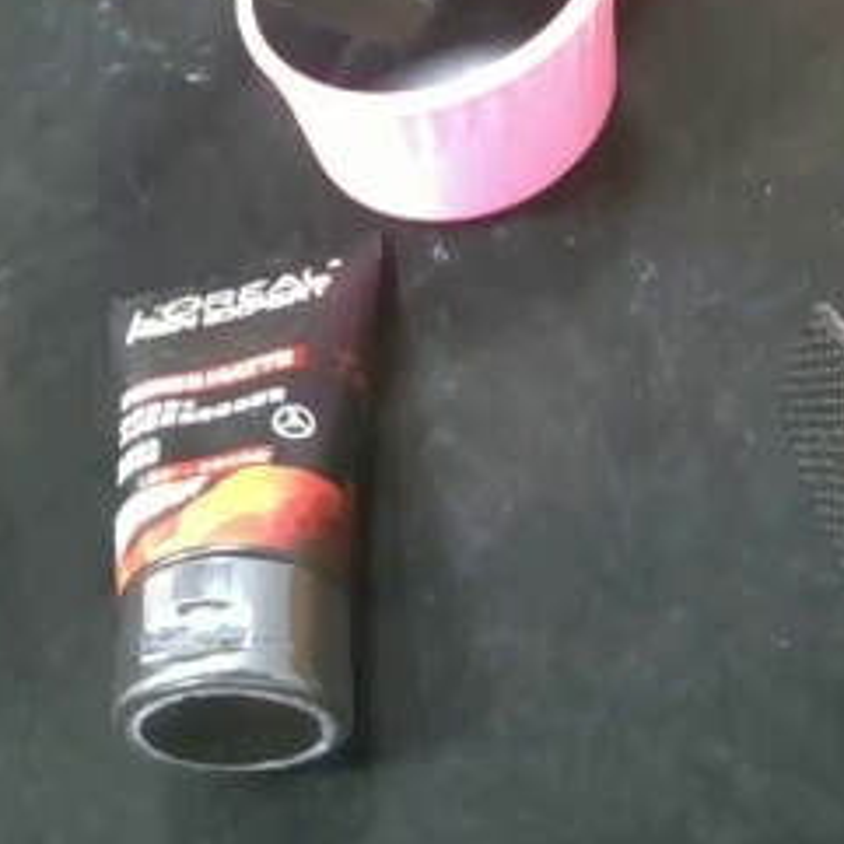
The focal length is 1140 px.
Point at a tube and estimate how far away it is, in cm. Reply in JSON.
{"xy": [243, 355], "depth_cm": 27.0}
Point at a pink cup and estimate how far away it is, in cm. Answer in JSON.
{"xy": [446, 127], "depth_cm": 24.8}
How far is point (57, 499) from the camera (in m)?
0.296
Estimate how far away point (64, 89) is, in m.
0.354
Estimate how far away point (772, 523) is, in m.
0.237
